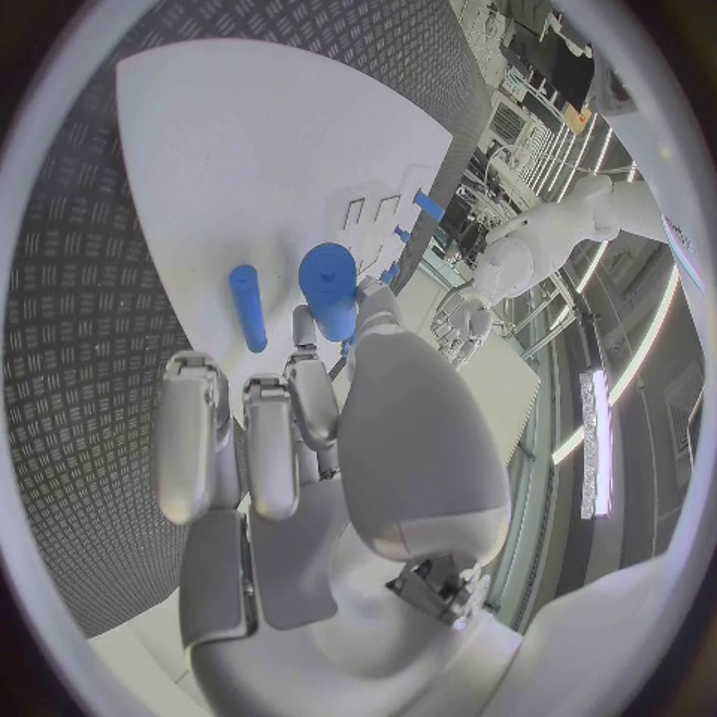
Of the two, the spot at (193,289) and the spot at (456,172), which is closest to the camera?

the spot at (193,289)

Of the two, the spot at (477,239) and the spot at (421,168), which is closest to the camera?

the spot at (421,168)

Of the two, the spot at (211,168) and the spot at (329,203), which is closest to the camera?

the spot at (211,168)

